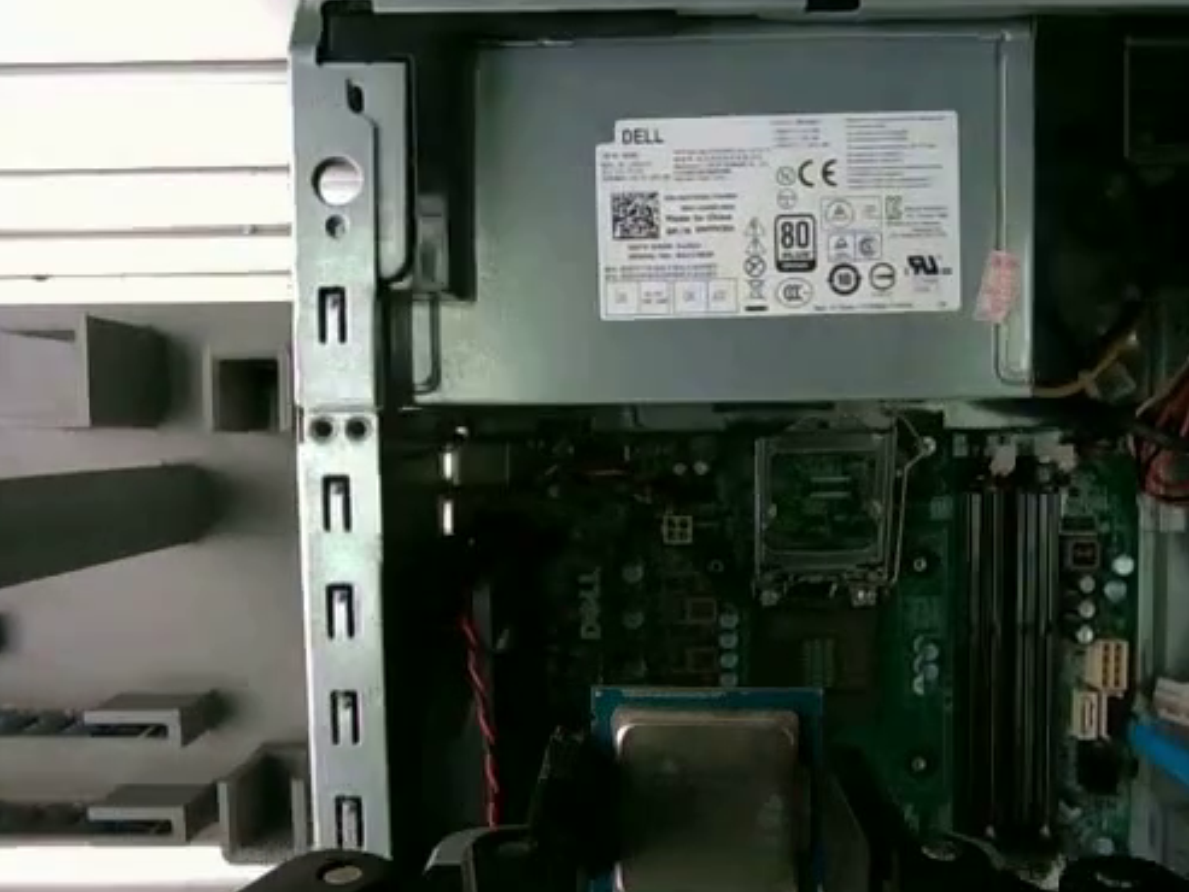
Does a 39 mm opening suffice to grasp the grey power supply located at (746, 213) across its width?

nope

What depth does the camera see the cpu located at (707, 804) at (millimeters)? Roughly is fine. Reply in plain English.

153 mm.

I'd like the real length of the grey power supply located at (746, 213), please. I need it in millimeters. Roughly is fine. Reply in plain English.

around 119 mm

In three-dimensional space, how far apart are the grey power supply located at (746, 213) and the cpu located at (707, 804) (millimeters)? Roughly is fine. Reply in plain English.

I get 121 mm.

